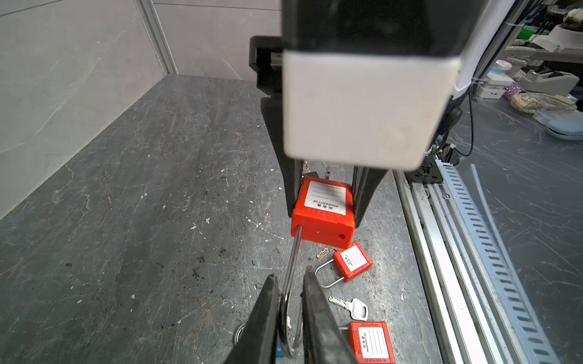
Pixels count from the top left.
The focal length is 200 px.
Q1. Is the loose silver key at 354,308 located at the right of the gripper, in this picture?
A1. yes

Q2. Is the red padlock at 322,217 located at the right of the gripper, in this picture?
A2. yes

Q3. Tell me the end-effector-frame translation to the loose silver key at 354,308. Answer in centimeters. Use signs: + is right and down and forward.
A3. [8.9, 19.3, 10.9]

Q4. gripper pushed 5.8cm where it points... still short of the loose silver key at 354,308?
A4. yes

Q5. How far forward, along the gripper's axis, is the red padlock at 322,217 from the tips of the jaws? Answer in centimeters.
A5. 4.0

